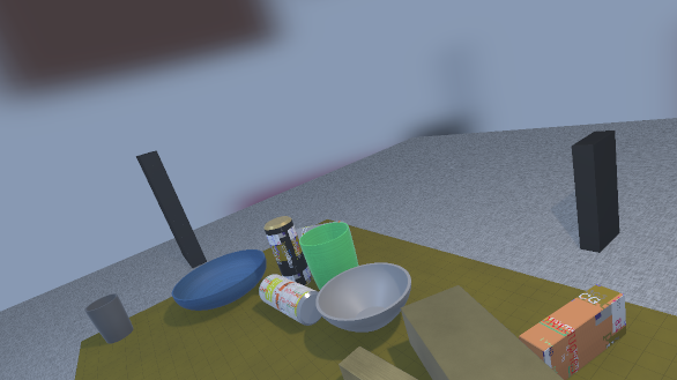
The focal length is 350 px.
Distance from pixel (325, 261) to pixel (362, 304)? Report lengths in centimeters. 9
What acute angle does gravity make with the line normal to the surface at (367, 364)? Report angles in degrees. 0
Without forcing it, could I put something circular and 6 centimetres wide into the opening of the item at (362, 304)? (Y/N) Y
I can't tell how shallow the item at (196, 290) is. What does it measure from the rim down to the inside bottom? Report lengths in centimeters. 5
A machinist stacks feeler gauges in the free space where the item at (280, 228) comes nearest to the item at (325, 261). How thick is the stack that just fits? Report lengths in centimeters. 3
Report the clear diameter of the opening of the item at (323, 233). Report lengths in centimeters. 8
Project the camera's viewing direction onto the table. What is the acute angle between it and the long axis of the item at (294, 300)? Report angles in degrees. 36
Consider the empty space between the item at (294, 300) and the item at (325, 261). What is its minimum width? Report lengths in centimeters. 2
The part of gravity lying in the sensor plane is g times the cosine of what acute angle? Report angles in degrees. 14
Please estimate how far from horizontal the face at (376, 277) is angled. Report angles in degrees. 57
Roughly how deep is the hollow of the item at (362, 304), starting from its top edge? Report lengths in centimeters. 5
